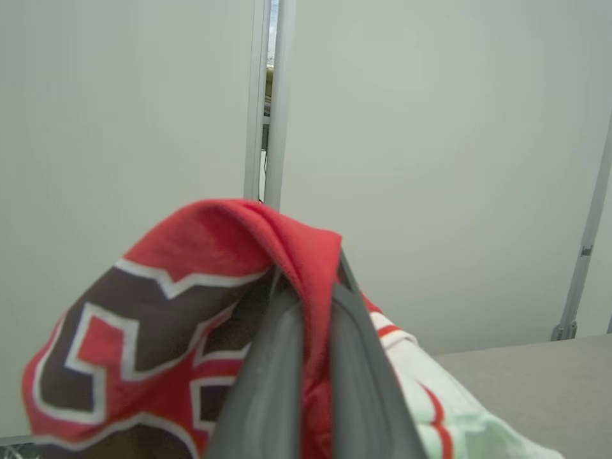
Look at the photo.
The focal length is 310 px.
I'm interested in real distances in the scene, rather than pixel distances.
**Question:** Please estimate how far pixel (x=286, y=127) lies from pixel (x=310, y=23).
**Answer:** about 20.8 centimetres

**Question:** how far away is pixel (x=16, y=339) from the camera in this shot
**Answer:** about 58.2 centimetres

**Question:** How far from the camera would you say pixel (x=227, y=176) is?
**Answer:** about 63.5 centimetres

**Question:** I wonder if pixel (x=286, y=127) is further away from the camera than pixel (x=600, y=47). (Y/N)
**Answer:** N

**Question:** is pixel (x=52, y=275) closer than 90 centimetres to the camera
(Y/N)
**Answer:** Y

**Question:** Measure the straight-line distance from pixel (x=192, y=187) to pixel (x=600, y=47).
**Answer:** about 123.0 centimetres

